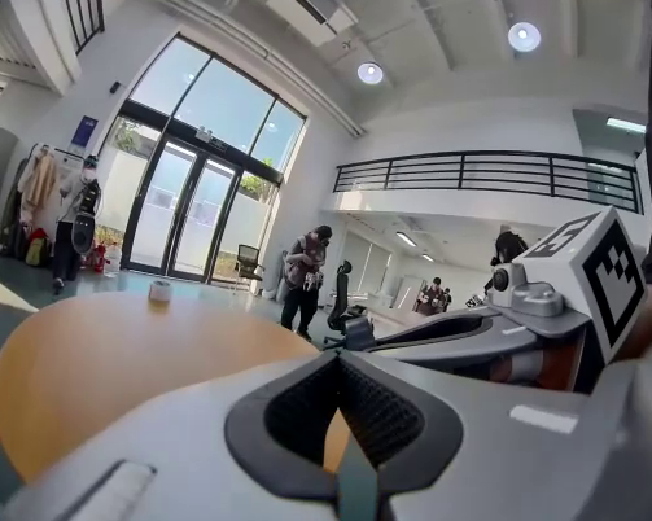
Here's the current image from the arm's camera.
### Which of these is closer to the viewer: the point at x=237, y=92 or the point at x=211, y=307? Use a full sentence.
Between the point at x=211, y=307 and the point at x=237, y=92, the nearer to the camera turns out to be the point at x=211, y=307.

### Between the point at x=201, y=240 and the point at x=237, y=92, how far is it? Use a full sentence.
The 3D distance between the point at x=237, y=92 and the point at x=201, y=240 comes to 3.03m.

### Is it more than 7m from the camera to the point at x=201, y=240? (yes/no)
no

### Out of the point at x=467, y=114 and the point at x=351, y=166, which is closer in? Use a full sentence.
Between the point at x=351, y=166 and the point at x=467, y=114, the nearer to the camera turns out to be the point at x=467, y=114.

